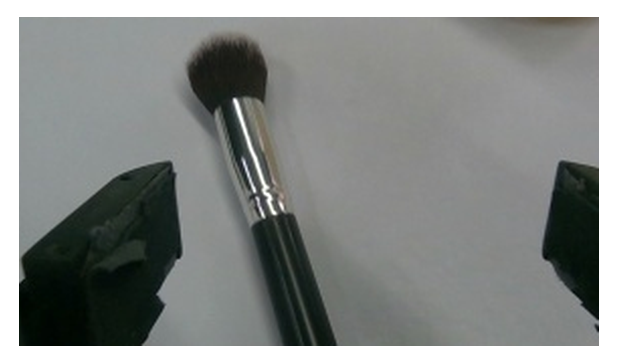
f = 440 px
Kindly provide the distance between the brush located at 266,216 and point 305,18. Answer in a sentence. They're about 4.6 inches apart.
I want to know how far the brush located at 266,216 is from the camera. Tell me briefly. Somewhere near 6.2 inches.
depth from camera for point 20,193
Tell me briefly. Roughly 7.1 inches from the viewpoint.
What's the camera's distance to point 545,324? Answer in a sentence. Point 545,324 sits about 6.1 inches away.
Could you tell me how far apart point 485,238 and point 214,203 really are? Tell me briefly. Straight line: 4.2 inches.
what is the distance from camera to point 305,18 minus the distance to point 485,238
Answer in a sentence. Point 305,18 is farther by 2.0 inches.
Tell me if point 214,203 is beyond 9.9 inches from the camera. No
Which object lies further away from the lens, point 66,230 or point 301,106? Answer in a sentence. It's point 301,106.
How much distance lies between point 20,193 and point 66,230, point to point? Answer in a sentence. They're about 5.3 inches apart.
